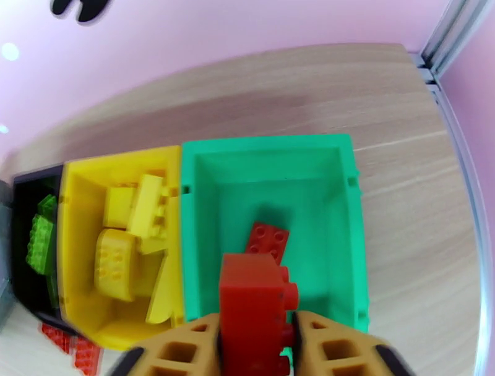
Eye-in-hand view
What distance along the pointing axis separates the jaws from the green bin @ column 266, row 143?
Answer: Looks like 0.114 metres.
sideways and vertical correction to aim the gripper at the green bin @ column 266, row 143?
Answer: Correction is 0.005 metres to the right and 0.035 metres up.
